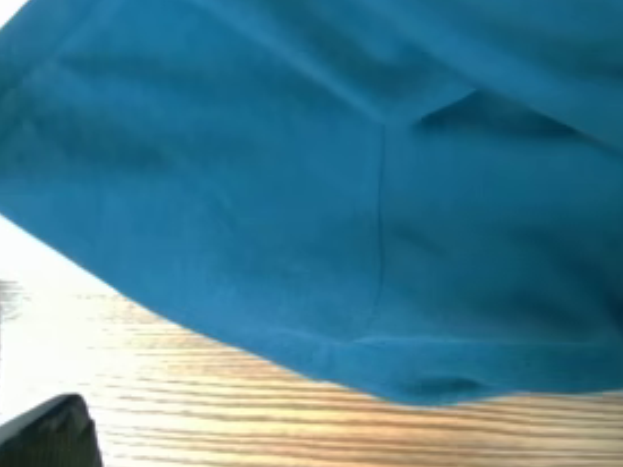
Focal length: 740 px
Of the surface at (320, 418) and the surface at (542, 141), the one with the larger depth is the surface at (320, 418).
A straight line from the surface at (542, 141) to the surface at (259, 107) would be 13 centimeters long.
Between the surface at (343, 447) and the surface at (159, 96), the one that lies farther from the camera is the surface at (343, 447).
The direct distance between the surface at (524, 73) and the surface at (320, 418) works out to 20 centimeters.
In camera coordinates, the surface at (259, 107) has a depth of 33 centimeters.
